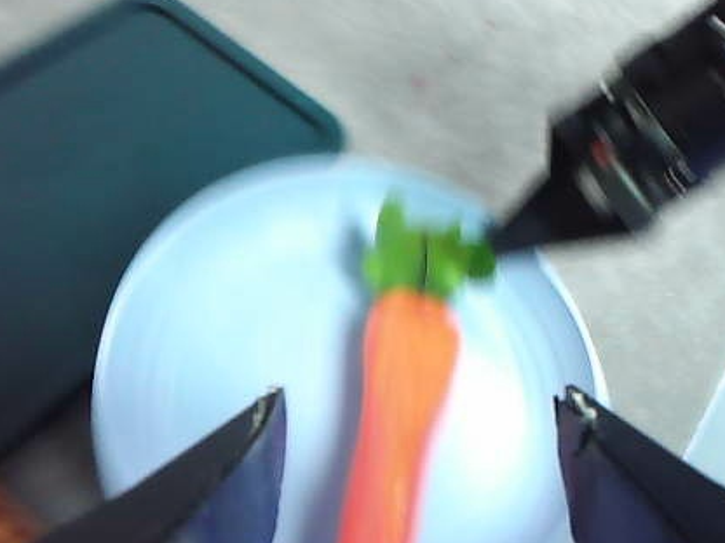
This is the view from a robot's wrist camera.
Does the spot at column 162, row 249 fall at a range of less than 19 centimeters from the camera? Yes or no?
No

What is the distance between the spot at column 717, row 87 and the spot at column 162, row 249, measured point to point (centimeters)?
23.0

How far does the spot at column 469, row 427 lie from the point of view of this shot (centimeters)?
36.3

